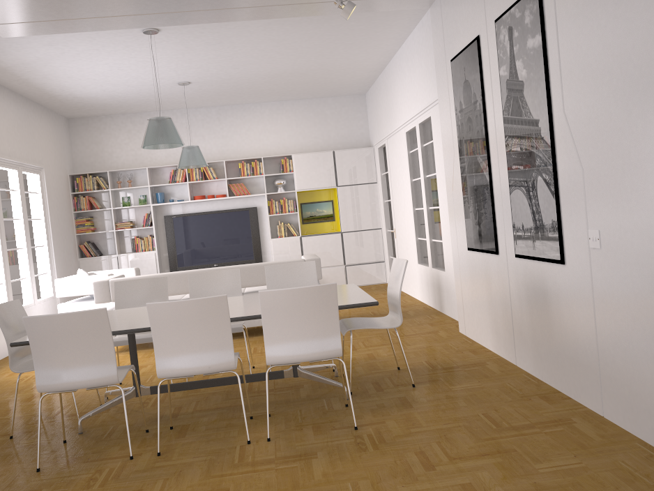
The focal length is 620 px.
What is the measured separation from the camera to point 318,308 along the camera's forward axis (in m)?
3.76

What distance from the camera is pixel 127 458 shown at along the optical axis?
147 inches

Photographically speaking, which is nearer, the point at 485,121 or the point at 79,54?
the point at 485,121

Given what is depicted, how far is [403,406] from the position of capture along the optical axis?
4178 mm

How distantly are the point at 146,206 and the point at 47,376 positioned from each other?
296 inches

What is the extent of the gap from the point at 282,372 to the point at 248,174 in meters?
6.71

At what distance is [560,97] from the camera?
3723 mm

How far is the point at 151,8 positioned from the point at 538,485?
4.87 m

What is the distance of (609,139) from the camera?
325 cm

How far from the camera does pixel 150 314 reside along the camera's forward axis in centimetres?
367

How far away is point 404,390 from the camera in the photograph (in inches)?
179

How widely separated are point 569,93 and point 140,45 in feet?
17.1

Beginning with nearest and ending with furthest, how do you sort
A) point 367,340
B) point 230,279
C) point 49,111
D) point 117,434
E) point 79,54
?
point 117,434, point 230,279, point 367,340, point 79,54, point 49,111

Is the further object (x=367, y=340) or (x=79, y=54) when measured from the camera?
(x=79, y=54)

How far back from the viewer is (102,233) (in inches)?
435

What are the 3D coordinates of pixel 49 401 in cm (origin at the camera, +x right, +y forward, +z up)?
(-235, 527, -132)

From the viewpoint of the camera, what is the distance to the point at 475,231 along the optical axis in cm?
550

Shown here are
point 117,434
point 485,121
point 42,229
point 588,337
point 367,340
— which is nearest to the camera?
point 588,337

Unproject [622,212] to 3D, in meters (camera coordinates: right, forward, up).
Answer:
(1.53, 3.20, 0.17)

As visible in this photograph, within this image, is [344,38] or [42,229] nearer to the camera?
[344,38]

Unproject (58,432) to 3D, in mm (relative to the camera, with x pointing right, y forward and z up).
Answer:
(-1893, 4378, -1318)

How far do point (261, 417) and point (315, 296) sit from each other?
1089 mm

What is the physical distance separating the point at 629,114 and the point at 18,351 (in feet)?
14.1
